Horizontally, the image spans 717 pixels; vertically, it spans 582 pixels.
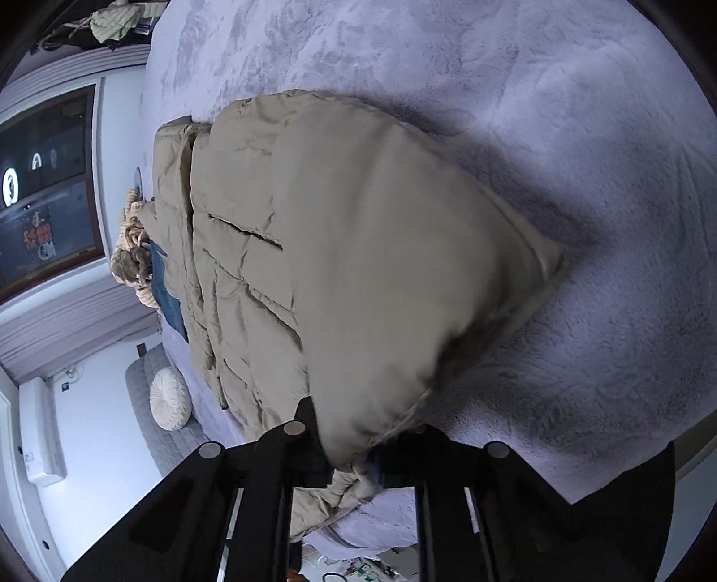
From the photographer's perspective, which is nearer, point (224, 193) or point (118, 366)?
point (224, 193)

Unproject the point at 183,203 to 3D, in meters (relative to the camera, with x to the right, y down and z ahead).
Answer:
(-0.182, -0.112, 0.247)

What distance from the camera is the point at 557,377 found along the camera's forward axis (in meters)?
0.070

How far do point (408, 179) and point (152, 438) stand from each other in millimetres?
1911

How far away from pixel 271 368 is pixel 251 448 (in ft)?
0.383

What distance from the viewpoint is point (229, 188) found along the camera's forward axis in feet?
0.521

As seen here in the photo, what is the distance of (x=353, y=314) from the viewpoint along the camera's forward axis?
0.072 meters

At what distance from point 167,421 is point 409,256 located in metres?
1.693

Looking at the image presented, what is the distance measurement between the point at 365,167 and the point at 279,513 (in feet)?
0.293

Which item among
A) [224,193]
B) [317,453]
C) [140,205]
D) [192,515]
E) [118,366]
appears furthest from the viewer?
[118,366]

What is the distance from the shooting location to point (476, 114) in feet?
0.225

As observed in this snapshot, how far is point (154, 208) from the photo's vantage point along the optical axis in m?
0.384

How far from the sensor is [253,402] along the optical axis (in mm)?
289

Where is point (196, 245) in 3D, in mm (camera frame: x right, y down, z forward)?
(-168, -66, 262)

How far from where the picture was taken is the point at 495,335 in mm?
66

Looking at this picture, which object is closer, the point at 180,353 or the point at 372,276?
the point at 372,276

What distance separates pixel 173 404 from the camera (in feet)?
3.976
